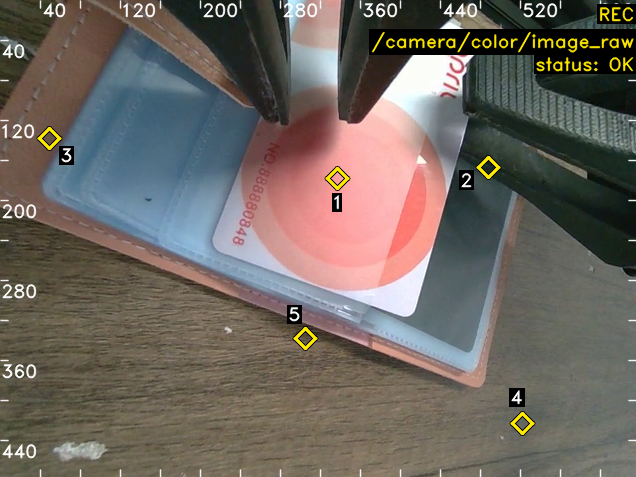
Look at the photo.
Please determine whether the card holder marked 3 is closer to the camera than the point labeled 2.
yes

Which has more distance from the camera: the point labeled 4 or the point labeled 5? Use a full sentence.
Of the pair the point labeled 5 and the point labeled 4, the one farther out is the point labeled 4.

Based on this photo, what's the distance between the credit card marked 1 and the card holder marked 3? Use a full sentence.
Taking depth into account, the credit card marked 1 and the card holder marked 3 are 6.2 centimetres apart.

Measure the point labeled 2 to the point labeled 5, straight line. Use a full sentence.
The real-world distance between the point labeled 2 and the point labeled 5 is approximately 7.4 centimetres.

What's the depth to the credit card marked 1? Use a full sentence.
In camera coordinates, the credit card marked 1 has a depth of 9.6 centimetres.

